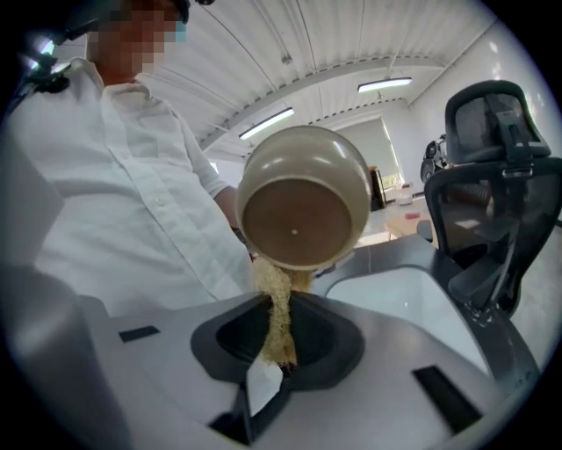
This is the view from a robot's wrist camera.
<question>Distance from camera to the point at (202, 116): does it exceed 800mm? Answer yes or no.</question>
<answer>Yes</answer>
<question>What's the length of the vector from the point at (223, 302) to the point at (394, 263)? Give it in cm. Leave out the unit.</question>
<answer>48.9</answer>
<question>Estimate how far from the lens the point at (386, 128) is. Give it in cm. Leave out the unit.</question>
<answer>250.7</answer>
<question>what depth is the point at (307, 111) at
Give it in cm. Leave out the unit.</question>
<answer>247.7</answer>
